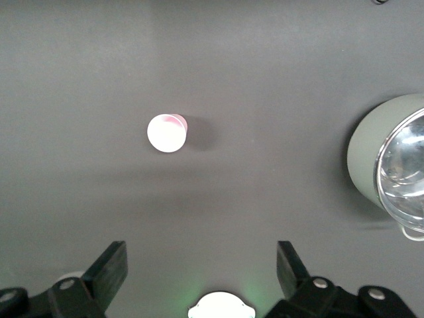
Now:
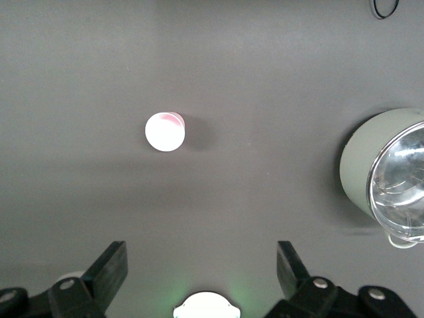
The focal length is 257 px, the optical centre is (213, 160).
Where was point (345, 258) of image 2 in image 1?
[360, 253]
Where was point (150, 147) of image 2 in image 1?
[153, 149]
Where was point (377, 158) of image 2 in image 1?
[382, 146]
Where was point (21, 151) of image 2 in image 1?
[36, 160]
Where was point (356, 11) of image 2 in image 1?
out of view
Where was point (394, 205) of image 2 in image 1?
[406, 195]
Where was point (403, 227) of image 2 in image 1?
[416, 218]
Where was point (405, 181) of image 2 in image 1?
[418, 171]
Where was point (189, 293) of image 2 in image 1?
[203, 294]
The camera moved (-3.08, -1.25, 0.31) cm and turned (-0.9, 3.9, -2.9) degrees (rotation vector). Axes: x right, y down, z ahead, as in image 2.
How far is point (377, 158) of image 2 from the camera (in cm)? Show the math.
In image 1: (382, 146)
Lens distortion: small
Corrected for the turn = (382, 146) rotated by (0.9, -3.9, 2.9) degrees = (359, 150)
Disparity in x = 359 − 377 = -18 px
Pixels from centre = 359 − 213 = 146 px
Depth = (focal length × move right − pixels from centre × move ahead) / disparity = (257 × (-3.08) − 146 × 0.31) / (-18) = (-791.56 − 45.26) / (-18) = -836.82 / (-18) = 46.5 cm
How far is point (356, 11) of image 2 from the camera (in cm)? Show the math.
In image 1: out of view, so can't triangulate
Estimated depth ≈ 50.6 cm
